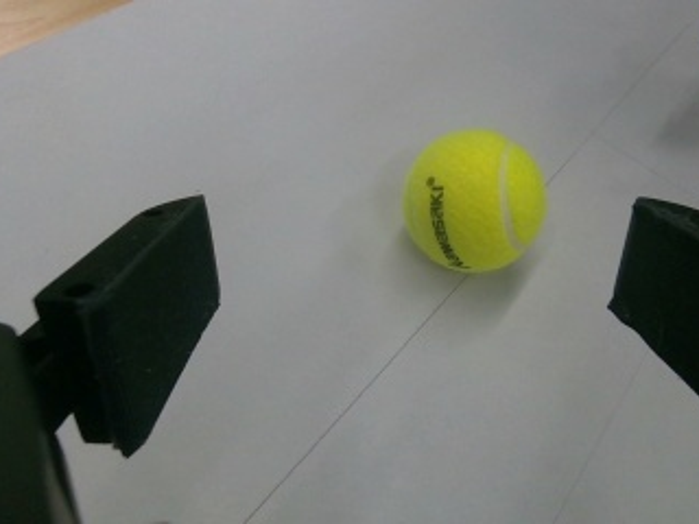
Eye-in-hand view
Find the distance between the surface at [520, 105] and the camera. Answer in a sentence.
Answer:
Looking through the camera, the surface at [520, 105] is about 12.3 inches away.
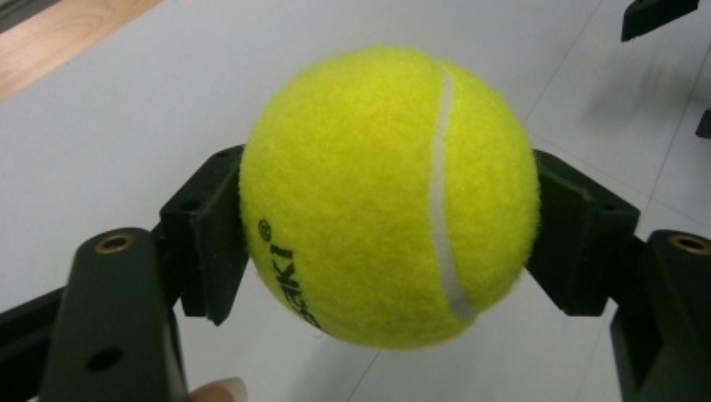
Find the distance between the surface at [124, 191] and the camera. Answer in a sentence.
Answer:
Looking through the camera, the surface at [124, 191] is about 8.6 inches away.
